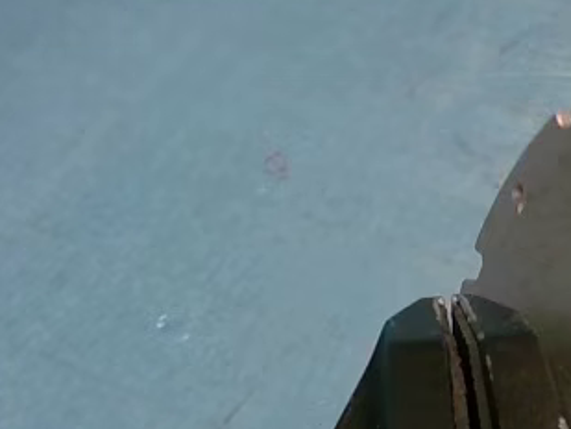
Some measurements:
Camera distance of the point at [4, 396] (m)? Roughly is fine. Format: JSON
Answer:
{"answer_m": 0.20}
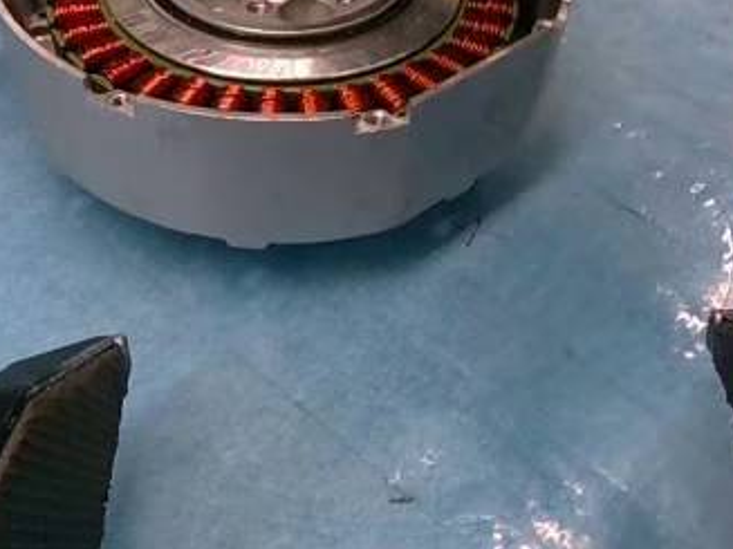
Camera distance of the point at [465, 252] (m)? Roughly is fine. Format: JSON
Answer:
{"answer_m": 0.14}
